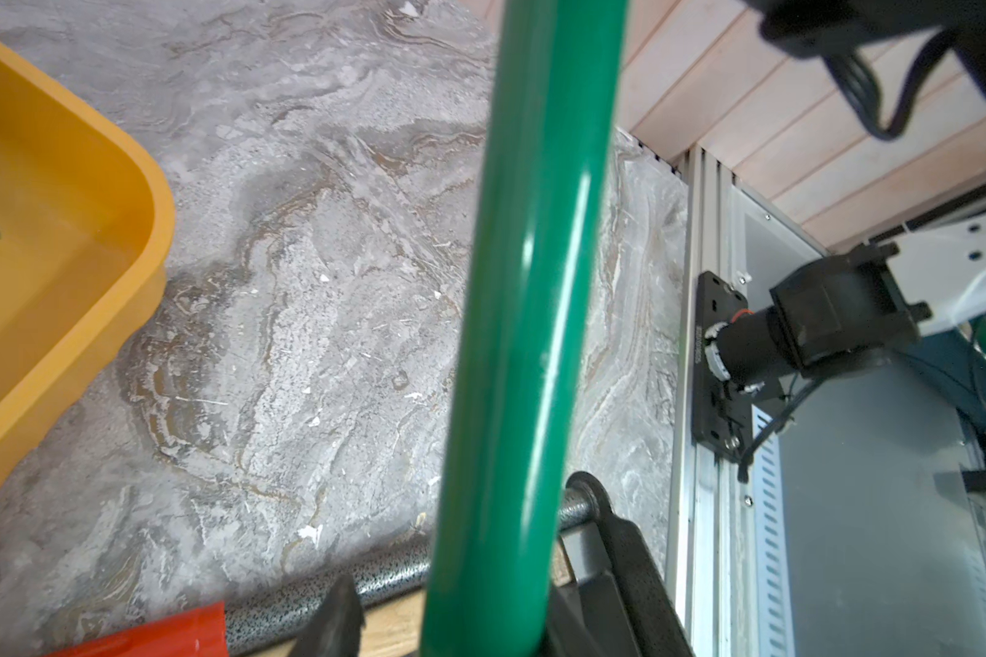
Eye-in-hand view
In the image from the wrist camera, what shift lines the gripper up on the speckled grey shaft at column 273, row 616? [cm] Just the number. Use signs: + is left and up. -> [8.0, -10.6]
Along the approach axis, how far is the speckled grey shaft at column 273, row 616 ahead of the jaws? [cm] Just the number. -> 6.0
